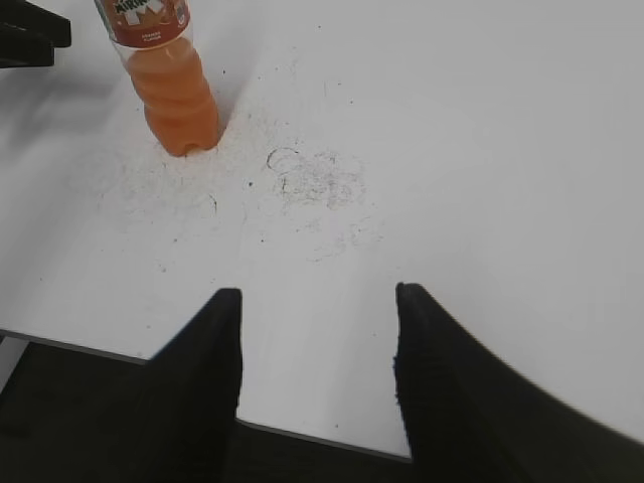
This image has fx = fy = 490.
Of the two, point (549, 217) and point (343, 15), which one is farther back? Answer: point (343, 15)
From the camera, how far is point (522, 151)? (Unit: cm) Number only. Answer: 42.2
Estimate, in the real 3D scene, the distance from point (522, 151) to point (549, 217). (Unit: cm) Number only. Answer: 6.9
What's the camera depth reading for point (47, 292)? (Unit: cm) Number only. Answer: 36.6
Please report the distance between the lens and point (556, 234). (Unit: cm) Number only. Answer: 37.5
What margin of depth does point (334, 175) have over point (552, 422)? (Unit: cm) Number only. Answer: 35.2
